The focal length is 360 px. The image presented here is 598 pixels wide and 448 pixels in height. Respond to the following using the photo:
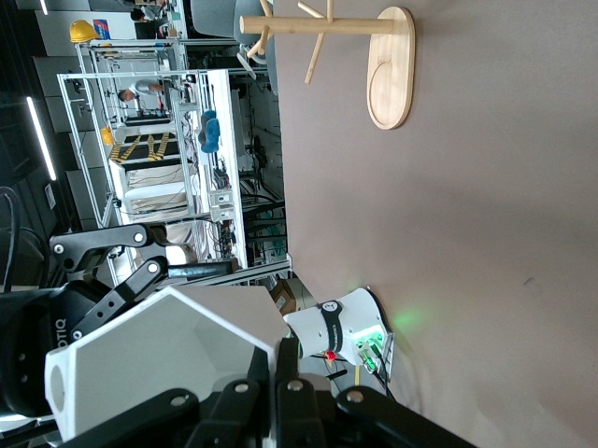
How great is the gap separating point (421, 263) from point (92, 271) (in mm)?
594

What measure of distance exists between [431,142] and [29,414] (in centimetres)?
64.0

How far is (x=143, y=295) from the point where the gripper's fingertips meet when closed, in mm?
148

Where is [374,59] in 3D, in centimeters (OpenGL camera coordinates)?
(14.7, 33.6, -72.6)

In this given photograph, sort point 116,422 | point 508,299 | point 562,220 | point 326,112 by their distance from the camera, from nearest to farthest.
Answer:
point 116,422
point 562,220
point 508,299
point 326,112

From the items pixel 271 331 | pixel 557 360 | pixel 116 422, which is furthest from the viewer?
pixel 557 360

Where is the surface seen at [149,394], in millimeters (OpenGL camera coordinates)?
(-72, -80, -169)

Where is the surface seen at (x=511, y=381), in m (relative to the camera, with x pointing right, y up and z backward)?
(0.329, -0.244, -0.561)

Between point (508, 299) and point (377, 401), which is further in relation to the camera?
point (508, 299)

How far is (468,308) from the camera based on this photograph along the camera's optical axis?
0.624 m

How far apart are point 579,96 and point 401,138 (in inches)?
13.16

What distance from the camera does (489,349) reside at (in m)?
0.593

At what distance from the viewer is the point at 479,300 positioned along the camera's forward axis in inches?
23.42

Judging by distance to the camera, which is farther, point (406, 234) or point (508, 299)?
point (406, 234)

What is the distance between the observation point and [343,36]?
0.857m

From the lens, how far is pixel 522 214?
496 mm

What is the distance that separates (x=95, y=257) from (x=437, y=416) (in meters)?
0.759

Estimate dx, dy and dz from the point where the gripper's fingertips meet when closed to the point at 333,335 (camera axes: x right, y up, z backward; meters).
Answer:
(0.090, -0.217, -0.744)

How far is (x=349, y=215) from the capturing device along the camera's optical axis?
982mm

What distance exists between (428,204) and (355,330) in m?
0.391

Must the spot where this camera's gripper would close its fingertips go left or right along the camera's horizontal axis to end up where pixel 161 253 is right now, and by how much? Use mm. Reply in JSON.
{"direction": "left", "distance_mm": 94}

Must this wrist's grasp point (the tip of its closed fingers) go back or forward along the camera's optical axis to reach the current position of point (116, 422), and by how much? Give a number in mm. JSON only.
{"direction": "back", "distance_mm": 65}

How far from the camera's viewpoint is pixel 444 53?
1.896 ft

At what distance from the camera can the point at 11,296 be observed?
0.878ft

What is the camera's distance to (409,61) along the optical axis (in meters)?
0.639

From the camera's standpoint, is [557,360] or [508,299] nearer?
[557,360]

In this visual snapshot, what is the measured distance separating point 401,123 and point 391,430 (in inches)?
27.02
